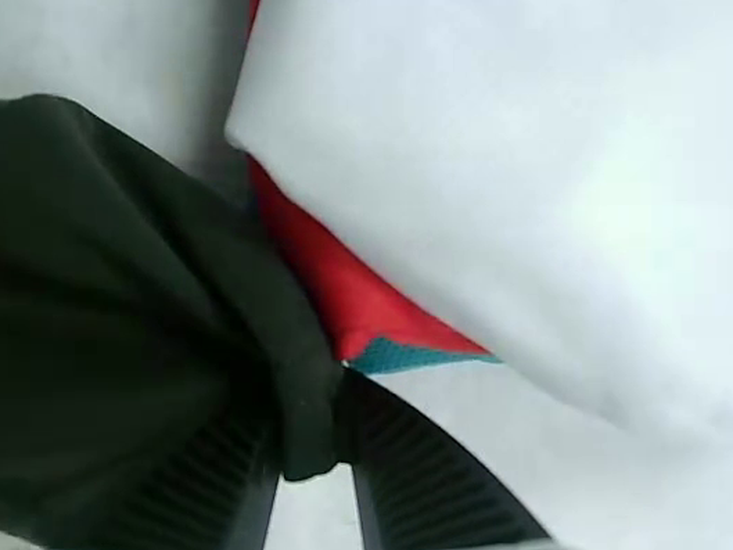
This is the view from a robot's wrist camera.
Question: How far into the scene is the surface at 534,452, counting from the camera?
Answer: 17.1 cm

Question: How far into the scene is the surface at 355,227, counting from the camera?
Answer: 9.6 cm

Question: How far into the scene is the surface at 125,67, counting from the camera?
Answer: 15.4 cm

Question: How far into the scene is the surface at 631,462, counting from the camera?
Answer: 17.4 cm

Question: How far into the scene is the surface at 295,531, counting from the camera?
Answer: 16.9 cm

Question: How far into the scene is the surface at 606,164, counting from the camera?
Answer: 8.8 cm

